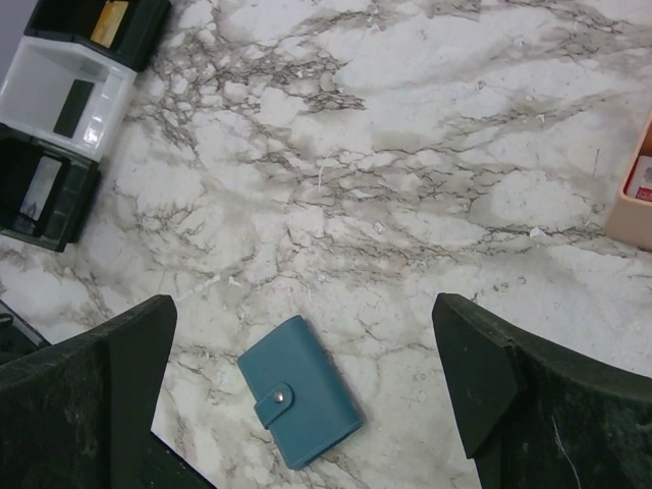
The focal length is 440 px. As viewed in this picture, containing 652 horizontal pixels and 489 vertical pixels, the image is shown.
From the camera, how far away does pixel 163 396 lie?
0.450 metres

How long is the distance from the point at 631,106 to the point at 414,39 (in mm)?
188

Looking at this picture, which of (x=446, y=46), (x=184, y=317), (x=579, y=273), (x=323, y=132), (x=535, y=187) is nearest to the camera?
(x=579, y=273)

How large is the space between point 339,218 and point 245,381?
175 mm

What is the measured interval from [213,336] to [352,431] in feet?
0.565

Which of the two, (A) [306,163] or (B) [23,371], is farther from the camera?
(A) [306,163]

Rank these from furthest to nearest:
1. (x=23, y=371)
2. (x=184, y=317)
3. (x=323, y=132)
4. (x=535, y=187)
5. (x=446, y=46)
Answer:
(x=184, y=317)
(x=323, y=132)
(x=446, y=46)
(x=535, y=187)
(x=23, y=371)

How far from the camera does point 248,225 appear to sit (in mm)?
446

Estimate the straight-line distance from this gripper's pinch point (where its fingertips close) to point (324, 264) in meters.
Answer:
0.249

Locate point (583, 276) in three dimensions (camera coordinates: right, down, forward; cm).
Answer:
(17.8, 2.2, 30.4)

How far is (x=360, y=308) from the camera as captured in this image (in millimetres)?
373

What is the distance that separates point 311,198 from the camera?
418 millimetres

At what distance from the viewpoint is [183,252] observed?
1.571 ft

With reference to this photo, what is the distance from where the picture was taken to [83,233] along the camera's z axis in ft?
1.856

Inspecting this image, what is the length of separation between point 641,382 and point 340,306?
0.311 meters

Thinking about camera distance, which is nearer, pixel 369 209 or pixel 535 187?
pixel 535 187

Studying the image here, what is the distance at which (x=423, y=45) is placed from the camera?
1.309 ft

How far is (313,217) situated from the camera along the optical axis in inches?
16.26

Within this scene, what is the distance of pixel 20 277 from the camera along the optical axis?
23.97 inches

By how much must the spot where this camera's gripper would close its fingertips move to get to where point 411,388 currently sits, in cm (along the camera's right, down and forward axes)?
(7.3, 9.2, 19.1)

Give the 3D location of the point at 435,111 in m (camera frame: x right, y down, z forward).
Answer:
(0.094, -0.114, 0.380)

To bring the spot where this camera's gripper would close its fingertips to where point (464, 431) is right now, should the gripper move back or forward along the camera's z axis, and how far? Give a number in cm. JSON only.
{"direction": "back", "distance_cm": 2.7}

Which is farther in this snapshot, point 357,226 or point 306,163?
point 306,163

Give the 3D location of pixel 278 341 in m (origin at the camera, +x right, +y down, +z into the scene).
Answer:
(-0.041, 0.083, 0.377)

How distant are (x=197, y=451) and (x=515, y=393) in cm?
40.4

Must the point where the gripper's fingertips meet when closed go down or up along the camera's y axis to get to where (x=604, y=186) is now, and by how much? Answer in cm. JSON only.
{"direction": "up", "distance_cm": 6.0}

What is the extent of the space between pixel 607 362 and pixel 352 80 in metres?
0.316
